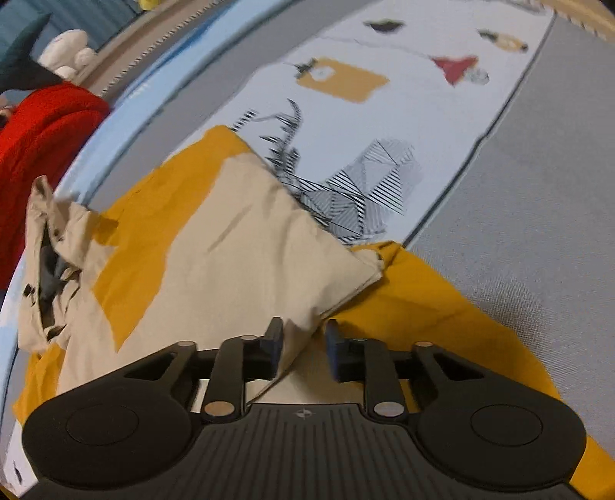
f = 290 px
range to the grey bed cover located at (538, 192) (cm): 17.5
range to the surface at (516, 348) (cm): 12.9
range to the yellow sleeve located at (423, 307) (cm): 16.2
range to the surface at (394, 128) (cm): 24.5
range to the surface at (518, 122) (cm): 20.2
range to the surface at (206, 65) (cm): 46.3
